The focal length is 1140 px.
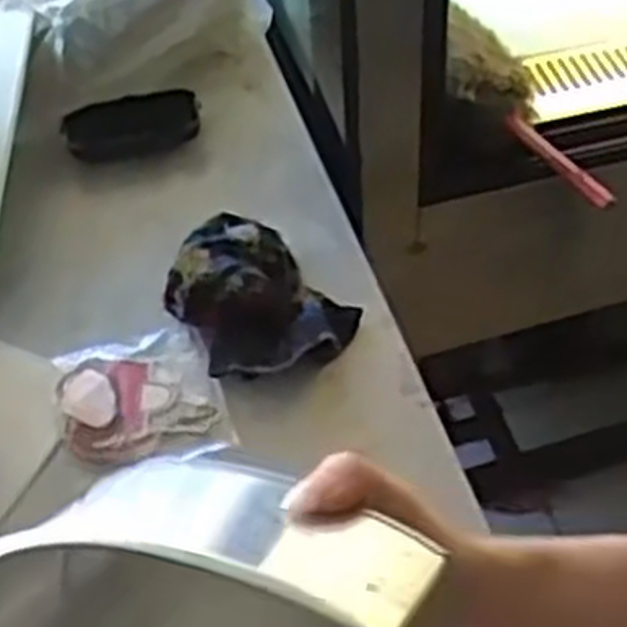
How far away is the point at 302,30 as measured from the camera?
99.2cm

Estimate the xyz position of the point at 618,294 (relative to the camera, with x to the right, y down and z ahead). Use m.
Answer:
(0.309, -0.019, 1.134)

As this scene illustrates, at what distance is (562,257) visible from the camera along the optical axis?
106.6 cm

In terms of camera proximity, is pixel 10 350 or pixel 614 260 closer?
pixel 10 350

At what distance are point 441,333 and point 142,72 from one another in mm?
374

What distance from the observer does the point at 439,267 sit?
1.031 metres

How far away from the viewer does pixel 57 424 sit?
786 mm

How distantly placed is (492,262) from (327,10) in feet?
0.889

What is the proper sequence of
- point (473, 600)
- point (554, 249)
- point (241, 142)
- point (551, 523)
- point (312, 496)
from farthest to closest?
point (551, 523) > point (554, 249) > point (241, 142) > point (473, 600) > point (312, 496)

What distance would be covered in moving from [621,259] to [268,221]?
40.0 centimetres

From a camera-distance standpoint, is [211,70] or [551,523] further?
[551,523]

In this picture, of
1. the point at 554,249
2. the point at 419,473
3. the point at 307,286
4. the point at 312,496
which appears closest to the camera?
the point at 312,496

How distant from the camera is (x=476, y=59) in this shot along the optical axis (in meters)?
0.941

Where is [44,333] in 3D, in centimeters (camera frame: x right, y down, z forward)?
(-18.9, 1.4, 82.7)

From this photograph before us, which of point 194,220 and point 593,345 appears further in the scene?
point 593,345

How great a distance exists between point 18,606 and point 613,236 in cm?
80.5

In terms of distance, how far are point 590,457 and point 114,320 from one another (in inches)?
30.28

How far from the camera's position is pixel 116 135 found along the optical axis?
93.5 centimetres

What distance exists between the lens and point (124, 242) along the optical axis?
34.68 inches

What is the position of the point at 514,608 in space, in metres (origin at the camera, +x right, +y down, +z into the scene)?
(0.073, 0.107, 0.410)

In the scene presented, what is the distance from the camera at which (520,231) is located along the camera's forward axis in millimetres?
1014

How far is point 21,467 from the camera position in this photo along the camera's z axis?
77.8 centimetres

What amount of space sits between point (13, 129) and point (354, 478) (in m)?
0.624
